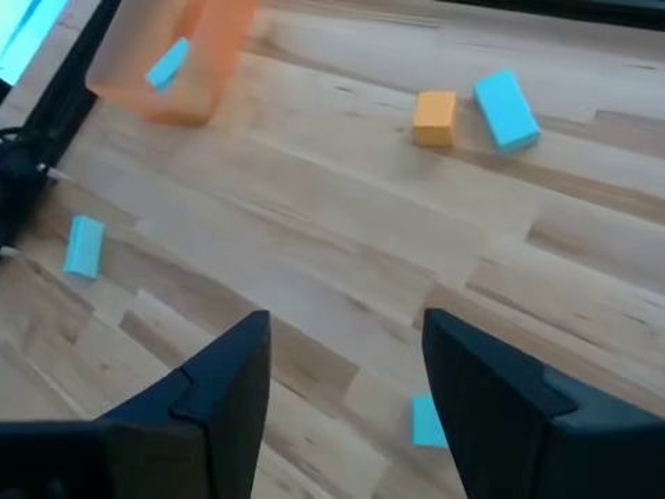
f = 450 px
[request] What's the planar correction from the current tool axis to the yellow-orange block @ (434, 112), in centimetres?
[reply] 8.6cm to the right, 3.5cm up.
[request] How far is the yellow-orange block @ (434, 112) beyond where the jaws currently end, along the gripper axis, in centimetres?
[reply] 26.4cm.
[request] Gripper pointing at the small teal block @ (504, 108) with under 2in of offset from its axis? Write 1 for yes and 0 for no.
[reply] 0
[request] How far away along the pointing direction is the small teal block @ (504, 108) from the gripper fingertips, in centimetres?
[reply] 26.0cm.
